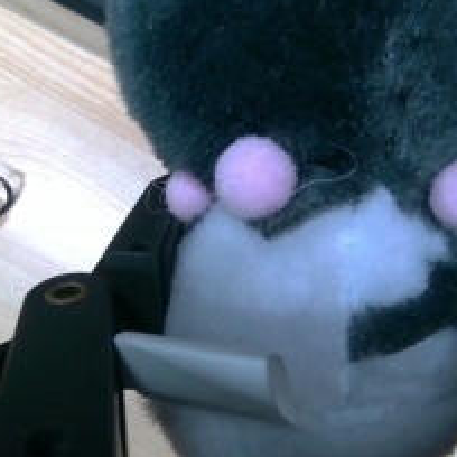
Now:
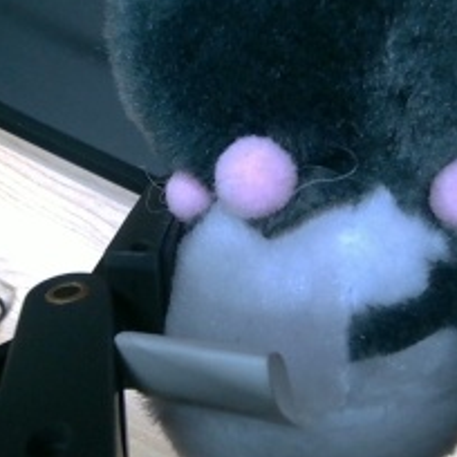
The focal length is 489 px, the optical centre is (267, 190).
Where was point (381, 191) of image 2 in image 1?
moved
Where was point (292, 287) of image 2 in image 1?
moved
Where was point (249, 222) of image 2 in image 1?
moved
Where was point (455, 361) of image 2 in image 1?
on the gripper
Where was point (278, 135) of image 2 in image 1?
moved
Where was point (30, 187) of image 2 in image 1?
[44, 60]
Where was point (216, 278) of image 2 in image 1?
moved
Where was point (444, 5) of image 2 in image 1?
on the gripper
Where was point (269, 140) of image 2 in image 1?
moved
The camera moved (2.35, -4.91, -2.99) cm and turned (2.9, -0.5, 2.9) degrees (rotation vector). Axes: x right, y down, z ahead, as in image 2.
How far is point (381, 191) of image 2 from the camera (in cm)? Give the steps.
Match in image 1: it moved, so can't triangulate
Estimated depth ≈ 6.8 cm
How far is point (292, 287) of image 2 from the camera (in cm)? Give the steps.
Match in image 1: it moved, so can't triangulate
Estimated depth ≈ 6.7 cm
